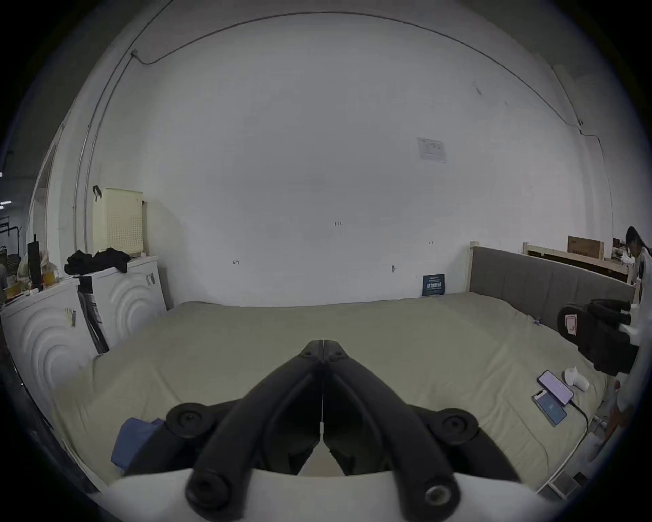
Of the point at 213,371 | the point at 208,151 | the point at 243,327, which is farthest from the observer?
the point at 208,151

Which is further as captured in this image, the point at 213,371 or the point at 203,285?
the point at 203,285

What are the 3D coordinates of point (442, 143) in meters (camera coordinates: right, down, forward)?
(0.811, -0.825, 1.022)

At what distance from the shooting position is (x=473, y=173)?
105.7 cm

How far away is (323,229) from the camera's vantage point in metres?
1.104

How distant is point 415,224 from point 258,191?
98.5 cm

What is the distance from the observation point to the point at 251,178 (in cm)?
103.8

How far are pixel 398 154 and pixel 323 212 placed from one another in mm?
613

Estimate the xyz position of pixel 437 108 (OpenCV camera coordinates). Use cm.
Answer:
(82.3, -113.4, 96.8)

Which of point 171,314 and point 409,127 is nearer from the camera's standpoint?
point 171,314

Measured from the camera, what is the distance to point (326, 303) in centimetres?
117.7

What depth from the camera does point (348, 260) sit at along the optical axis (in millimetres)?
1137

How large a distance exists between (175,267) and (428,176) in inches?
72.80

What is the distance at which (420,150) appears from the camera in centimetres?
103.2

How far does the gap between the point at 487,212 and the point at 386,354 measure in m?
1.347

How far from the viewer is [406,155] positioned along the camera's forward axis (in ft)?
3.407

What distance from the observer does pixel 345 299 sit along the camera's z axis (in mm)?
1176

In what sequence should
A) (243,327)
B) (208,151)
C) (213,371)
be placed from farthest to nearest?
(208,151) → (243,327) → (213,371)

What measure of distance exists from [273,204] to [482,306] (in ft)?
4.343

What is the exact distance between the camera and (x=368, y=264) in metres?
1.145

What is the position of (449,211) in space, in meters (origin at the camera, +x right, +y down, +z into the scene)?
(0.833, -0.338, 1.104)

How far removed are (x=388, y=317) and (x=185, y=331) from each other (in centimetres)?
98.0
